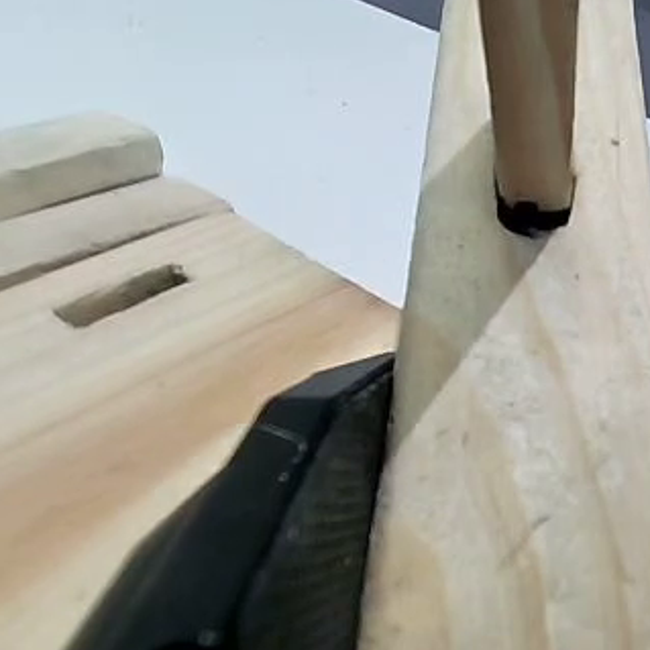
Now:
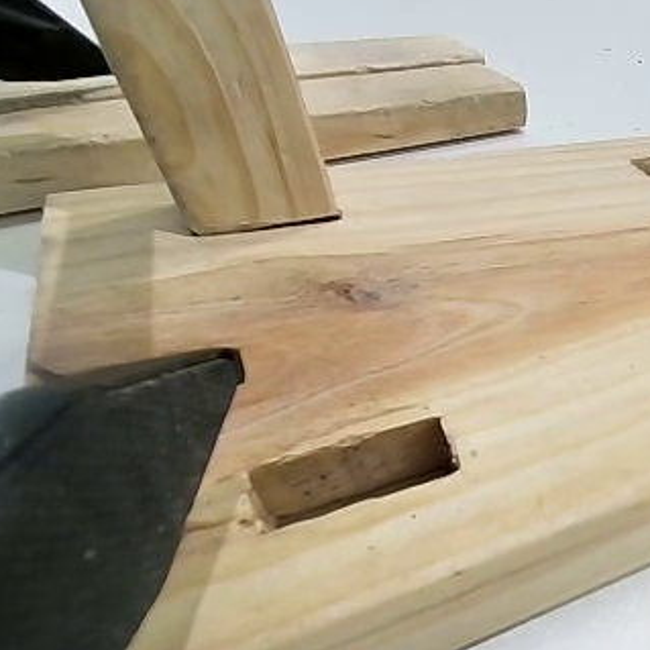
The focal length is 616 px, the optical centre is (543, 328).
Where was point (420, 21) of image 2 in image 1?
[106, 73]
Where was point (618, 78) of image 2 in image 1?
[324, 126]
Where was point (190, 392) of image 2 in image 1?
on the gripper
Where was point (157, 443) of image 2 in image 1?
on the gripper
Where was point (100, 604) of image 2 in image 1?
on the gripper
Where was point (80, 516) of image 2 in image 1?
on the gripper
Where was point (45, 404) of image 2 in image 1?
on the gripper
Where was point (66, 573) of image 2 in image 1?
on the gripper
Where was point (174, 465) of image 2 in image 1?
on the gripper
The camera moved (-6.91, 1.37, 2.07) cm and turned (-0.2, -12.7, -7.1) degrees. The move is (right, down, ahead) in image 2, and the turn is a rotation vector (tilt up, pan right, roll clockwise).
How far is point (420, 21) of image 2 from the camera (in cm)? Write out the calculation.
In image 1: (106, 73)
Lens distortion: small
Corrected for the turn = (106, 73) rotated by (0.2, 12.7, 7.1) degrees = (315, 61)
Shift in x = 315 − 420 = -105 px
Pixels from centre = 315 − 543 = -228 px
Depth = (focal length × move right − pixels from centre × move ahead) / shift = (616 × (-6.91) − (-228) × 2.07) / (-105) = (-4256.56 − (-471.96)) / (-105) = -3784.6 / (-105) = 36.0 cm
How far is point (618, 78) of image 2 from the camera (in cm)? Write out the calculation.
In image 1: (324, 126)
Lens distortion: small
Corrected for the turn = (324, 126) rotated by (0.2, 12.7, 7.1) degrees = (493, 117)
Shift in x = 493 − 618 = -125 px
Pixels from centre = 493 − 543 = -50 px
Depth = (focal length × move right − pixels from centre × move ahead) / shift = (616 × (-6.91) − (-50) × 2.07) / (-125) = (-4256.56 − (-103.5)) / (-125) = -4153.06 / (-125) = 33.2 cm
